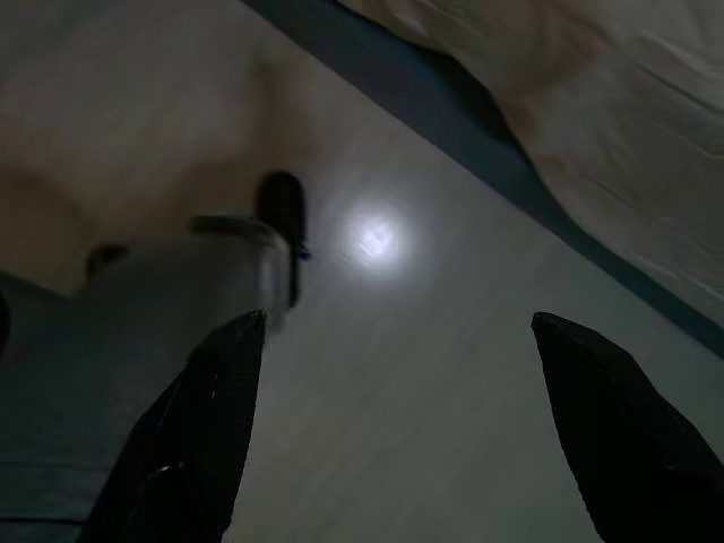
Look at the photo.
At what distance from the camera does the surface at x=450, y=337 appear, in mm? 698mm
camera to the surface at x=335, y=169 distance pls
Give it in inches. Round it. 25in
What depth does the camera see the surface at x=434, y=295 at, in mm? 681mm
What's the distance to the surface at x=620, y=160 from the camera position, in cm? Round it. 36cm
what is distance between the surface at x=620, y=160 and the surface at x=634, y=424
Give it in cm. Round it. 35cm
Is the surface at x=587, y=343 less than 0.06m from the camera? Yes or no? No
